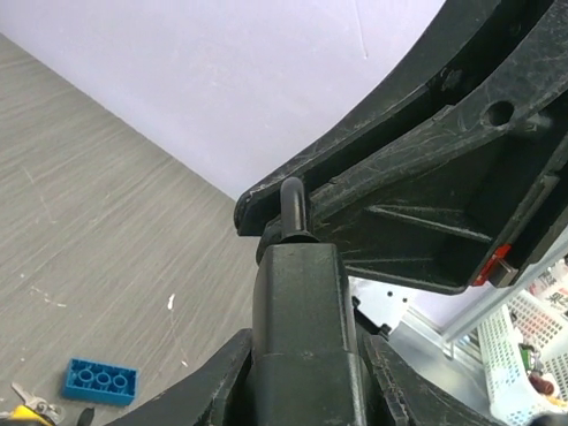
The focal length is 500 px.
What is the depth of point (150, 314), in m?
0.59
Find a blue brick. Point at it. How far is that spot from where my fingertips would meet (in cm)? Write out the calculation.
Where the fingertips would meet: pixel (307, 339), depth ~ 14.9 cm
Blue brick: pixel (99, 382), depth ~ 47.1 cm
Ahead = object depth - fingertip depth = 47.1 - 14.9 = 32.2 cm
Right of the fingertips ~ -20.4 cm
Down from the fingertips ~ 8.2 cm
Total distance = sqrt(ahead**2 + right**2 + down**2) = sqrt(32.2**2 + (-20.4)**2 + 8.2**2) = 39.0 cm
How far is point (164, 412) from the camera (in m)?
0.08
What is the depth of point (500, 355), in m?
0.91
